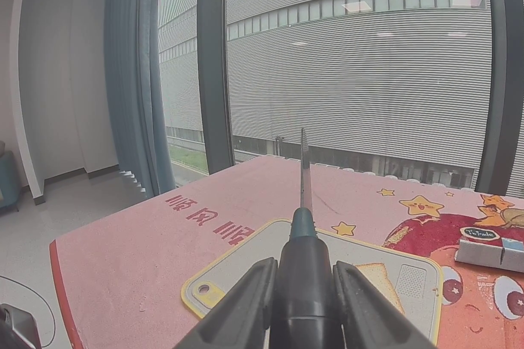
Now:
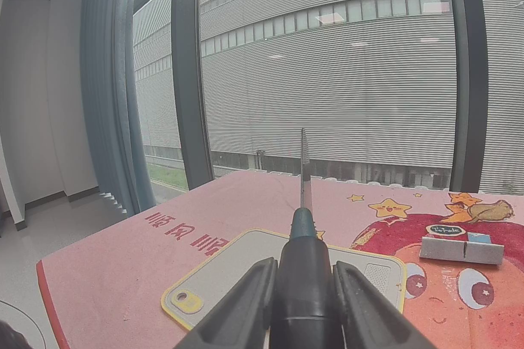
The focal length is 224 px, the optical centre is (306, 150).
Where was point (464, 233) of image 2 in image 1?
[498, 238]
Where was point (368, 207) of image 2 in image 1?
[399, 203]
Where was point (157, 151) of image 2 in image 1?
[177, 133]
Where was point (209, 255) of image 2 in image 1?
[234, 245]
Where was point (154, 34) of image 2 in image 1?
[179, 16]
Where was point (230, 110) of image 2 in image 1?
[254, 94]
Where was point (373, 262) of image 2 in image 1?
[408, 263]
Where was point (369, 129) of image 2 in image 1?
[398, 122]
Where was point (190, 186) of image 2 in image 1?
[211, 169]
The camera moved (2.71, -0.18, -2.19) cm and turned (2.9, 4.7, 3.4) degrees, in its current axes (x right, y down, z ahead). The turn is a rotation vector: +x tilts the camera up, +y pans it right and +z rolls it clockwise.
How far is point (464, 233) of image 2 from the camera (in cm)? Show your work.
Same point in image 1: (498, 238)
Lens distortion: too large to triangulate
Depth by eye ≈ 30.7 cm
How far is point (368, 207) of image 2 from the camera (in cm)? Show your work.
Same point in image 1: (399, 203)
Lens distortion: too large to triangulate
Depth by eye ≈ 43.2 cm
